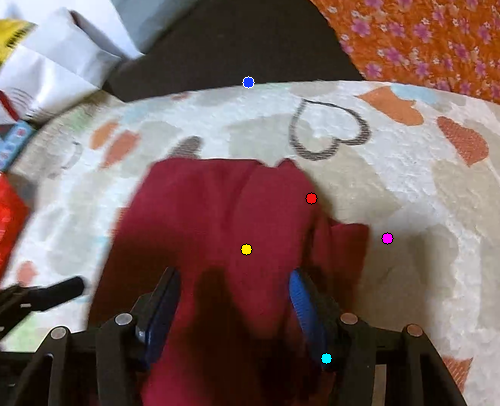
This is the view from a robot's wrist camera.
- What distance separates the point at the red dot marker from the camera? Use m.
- 0.154 metres
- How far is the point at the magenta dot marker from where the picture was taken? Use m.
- 0.183 metres
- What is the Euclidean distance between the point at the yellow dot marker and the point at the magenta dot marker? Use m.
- 0.132 metres
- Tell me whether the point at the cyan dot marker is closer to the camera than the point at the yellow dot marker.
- yes
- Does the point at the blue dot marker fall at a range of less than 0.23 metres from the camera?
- no
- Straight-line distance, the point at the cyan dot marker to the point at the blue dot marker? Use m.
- 0.467 metres
